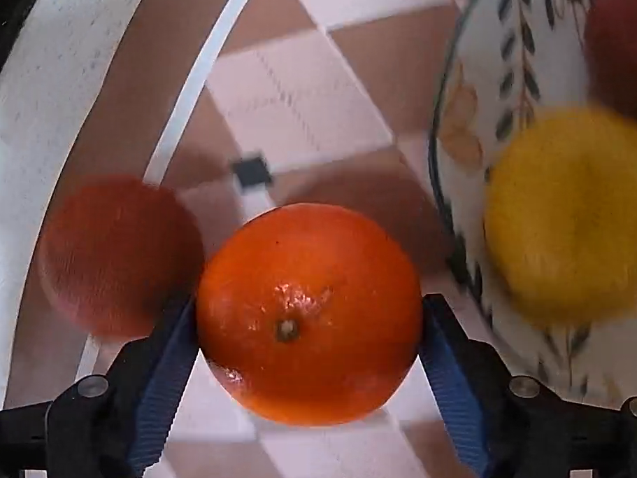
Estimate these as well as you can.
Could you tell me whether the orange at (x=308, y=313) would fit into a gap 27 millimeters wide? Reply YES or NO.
NO
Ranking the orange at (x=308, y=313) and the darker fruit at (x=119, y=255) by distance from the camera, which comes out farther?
the darker fruit
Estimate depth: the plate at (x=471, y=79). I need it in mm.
118 millimeters
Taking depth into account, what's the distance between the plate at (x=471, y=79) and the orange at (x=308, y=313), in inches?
3.2 inches
